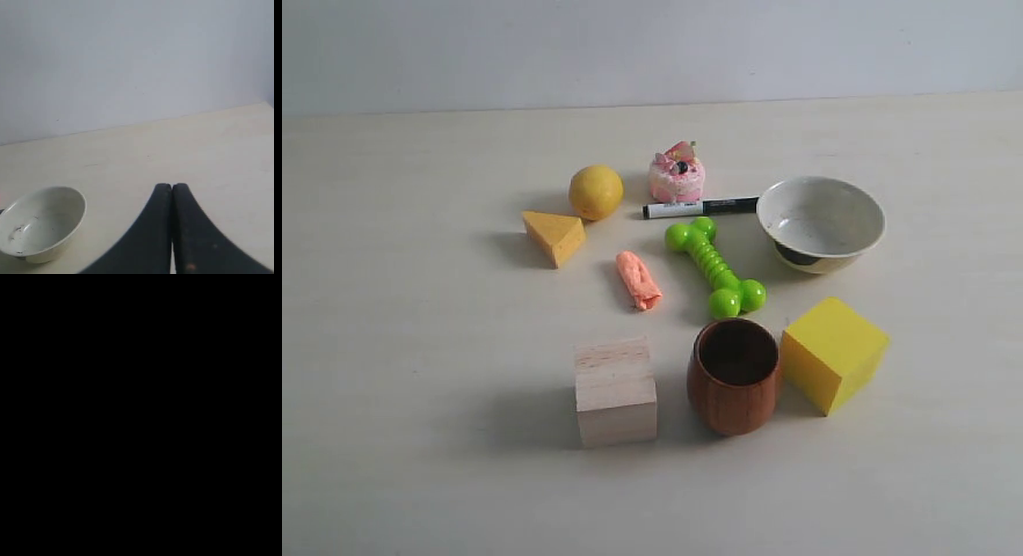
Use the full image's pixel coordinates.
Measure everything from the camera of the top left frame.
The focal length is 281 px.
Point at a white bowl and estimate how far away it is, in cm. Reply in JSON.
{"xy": [39, 223], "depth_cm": 44.7}
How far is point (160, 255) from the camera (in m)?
0.07
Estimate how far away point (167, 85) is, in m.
0.66
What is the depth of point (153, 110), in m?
0.69
